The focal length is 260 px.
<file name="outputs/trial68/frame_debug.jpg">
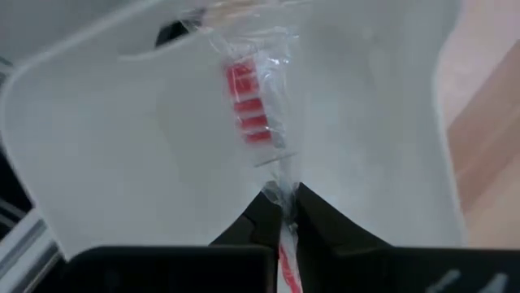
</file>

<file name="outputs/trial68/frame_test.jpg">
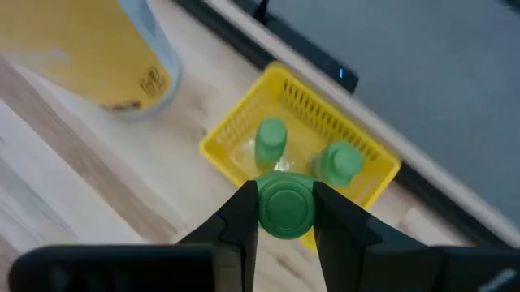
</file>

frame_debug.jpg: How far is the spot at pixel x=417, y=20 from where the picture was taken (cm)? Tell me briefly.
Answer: Somewhere near 12.0 cm.
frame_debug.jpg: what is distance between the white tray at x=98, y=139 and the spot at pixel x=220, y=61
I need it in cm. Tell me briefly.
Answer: 8.8 cm
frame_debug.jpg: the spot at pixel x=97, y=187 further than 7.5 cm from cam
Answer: yes
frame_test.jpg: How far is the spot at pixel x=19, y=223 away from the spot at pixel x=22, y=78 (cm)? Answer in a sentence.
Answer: My estimate is 17.0 cm.
